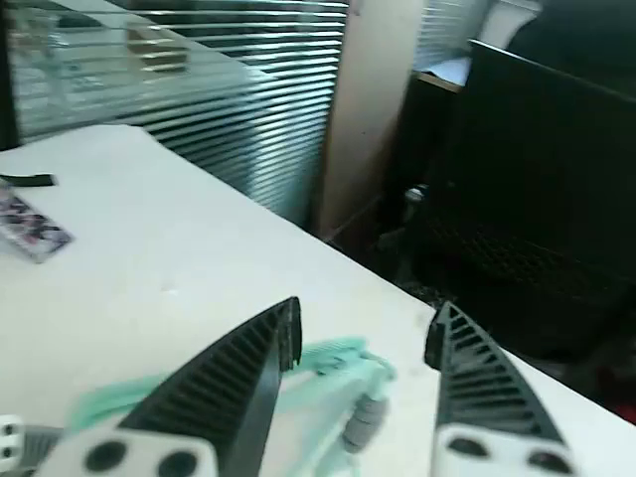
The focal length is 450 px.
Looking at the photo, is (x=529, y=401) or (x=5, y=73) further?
(x=5, y=73)

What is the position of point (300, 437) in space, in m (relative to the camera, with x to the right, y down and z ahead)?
(-0.022, 0.164, 0.371)

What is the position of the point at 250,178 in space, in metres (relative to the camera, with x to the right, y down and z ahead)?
(-0.191, -0.151, 1.120)

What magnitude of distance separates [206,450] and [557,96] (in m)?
0.75

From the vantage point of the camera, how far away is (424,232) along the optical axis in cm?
89.5

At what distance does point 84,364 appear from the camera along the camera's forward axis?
0.38 m

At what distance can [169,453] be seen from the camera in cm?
7.2

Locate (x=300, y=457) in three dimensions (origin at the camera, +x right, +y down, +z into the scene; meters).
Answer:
(-0.021, 0.174, 0.359)

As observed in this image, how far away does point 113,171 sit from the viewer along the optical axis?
61.5 centimetres

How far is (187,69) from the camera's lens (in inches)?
33.24

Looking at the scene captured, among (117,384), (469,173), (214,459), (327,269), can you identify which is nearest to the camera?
(214,459)

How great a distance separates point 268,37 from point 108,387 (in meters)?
0.81

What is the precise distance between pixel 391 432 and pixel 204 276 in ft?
0.82

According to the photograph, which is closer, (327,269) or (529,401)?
(529,401)

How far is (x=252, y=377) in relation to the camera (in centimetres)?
9.7

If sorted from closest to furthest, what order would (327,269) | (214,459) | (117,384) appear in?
(214,459), (117,384), (327,269)

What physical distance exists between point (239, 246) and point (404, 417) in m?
0.27

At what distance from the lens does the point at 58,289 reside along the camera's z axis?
43.8cm

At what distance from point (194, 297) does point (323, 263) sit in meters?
0.16

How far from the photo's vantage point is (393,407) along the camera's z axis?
1.352 ft

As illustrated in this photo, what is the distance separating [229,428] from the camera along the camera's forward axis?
83 millimetres

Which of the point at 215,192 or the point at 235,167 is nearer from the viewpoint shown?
the point at 215,192

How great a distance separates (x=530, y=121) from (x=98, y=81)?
68.9 cm
